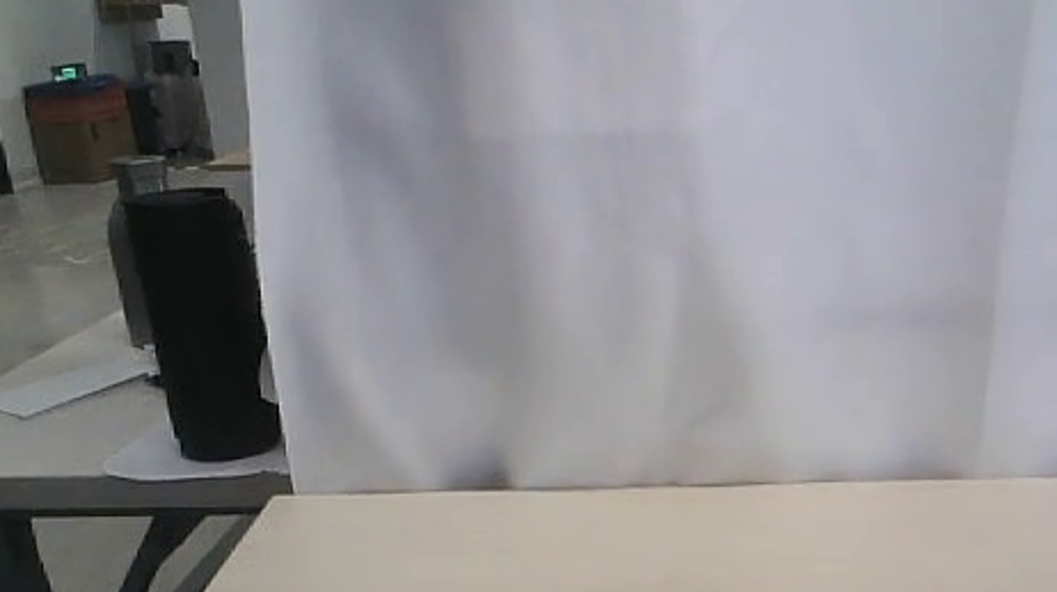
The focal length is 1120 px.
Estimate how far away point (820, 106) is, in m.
0.590
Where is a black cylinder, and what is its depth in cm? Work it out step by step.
Pixel: (191, 243)
Opposite edges: (179, 191), (239, 458)
Size in the image = sqrt((239 - 179)^2 + (458 - 191)^2) = 274 px
Real size: about 17.8 cm
Distance = focal length * real size / size in the image = 1120 * 17.8 / 274 = 72.8 cm
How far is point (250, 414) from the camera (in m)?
0.765
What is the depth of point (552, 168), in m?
0.601
